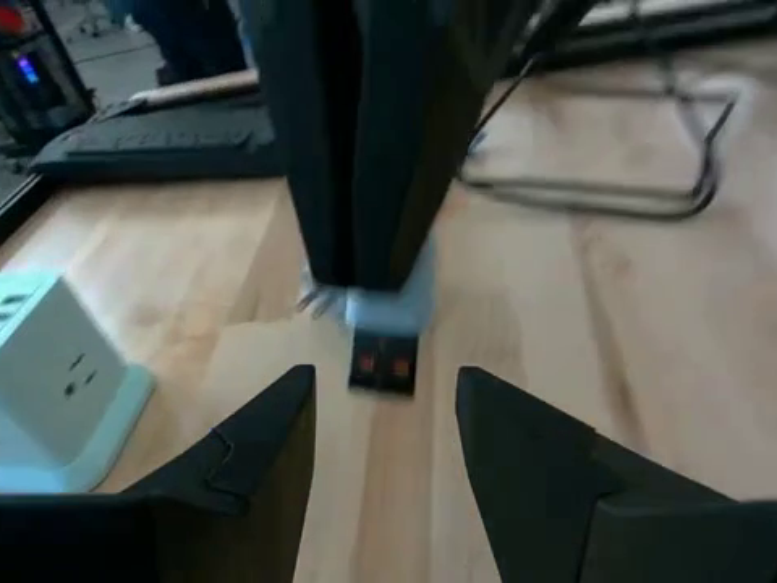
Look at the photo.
distance, fingertips to the silvery USB plug at (384, 332): 0.7 inches
